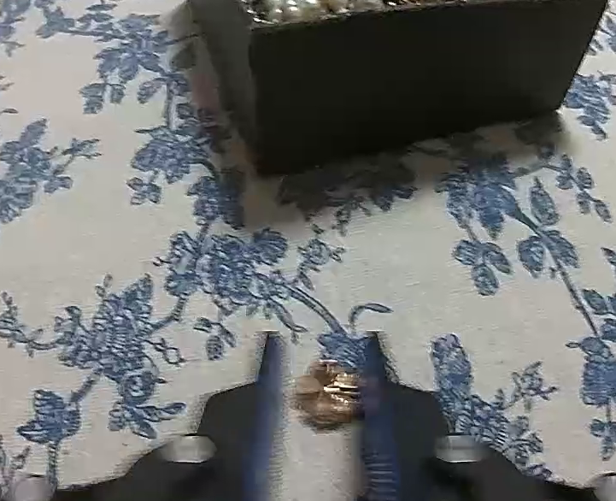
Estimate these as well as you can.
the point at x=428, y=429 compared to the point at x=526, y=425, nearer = the point at x=428, y=429
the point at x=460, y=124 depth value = 177 millimeters
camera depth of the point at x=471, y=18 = 135 millimeters
